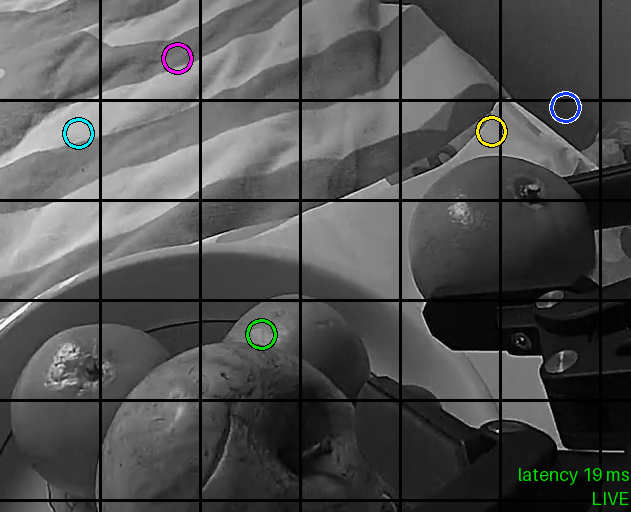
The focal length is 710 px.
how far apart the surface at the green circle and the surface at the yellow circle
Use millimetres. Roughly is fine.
191 mm
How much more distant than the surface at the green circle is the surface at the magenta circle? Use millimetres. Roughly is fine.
502 mm
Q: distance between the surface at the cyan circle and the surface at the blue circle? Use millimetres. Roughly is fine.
620 mm
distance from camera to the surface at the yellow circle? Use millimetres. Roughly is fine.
358 mm
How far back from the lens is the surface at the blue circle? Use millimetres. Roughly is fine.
888 mm
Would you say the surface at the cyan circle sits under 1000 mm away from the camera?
yes
